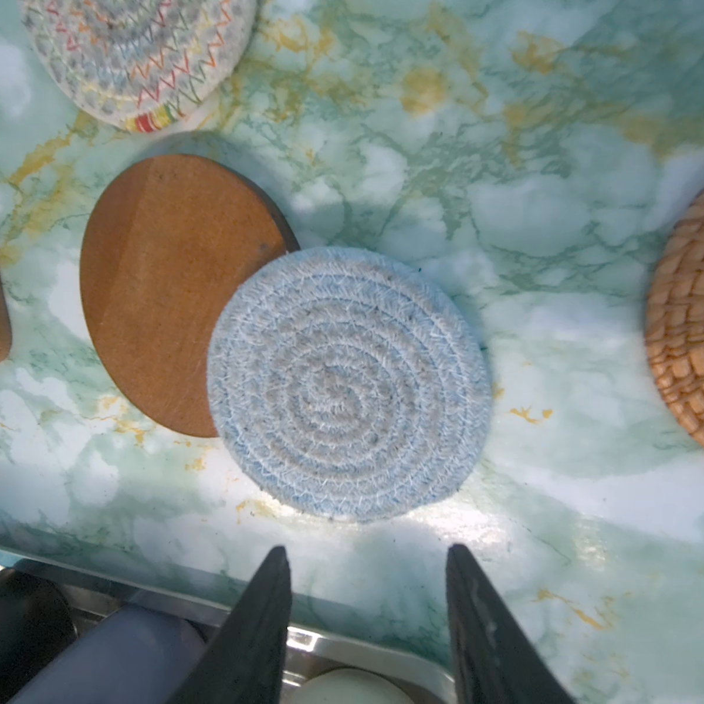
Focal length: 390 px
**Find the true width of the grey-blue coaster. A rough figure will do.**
From the image, the width of the grey-blue coaster is estimated at 106 mm.

